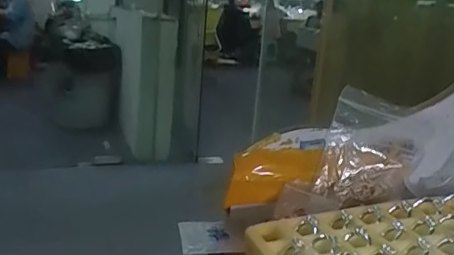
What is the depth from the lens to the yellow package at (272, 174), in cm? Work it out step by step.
Opposite edges: (229, 180), (318, 167)
True size across the view: about 7.8 cm
Size in pixels = sqrt((318 - 229)^2 + (180 - 167)^2) = 90 px
Focal length: about 480 px
Distance = focal length * true size / size in pixels = 480 * 7.8 / 90 = 41.6 cm
